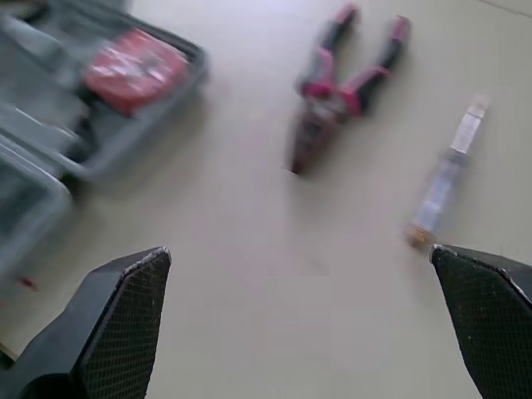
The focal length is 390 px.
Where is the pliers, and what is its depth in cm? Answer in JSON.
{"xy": [331, 103], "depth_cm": 23.4}
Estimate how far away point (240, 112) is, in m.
0.249
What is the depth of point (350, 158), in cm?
23.0
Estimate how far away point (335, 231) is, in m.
0.209
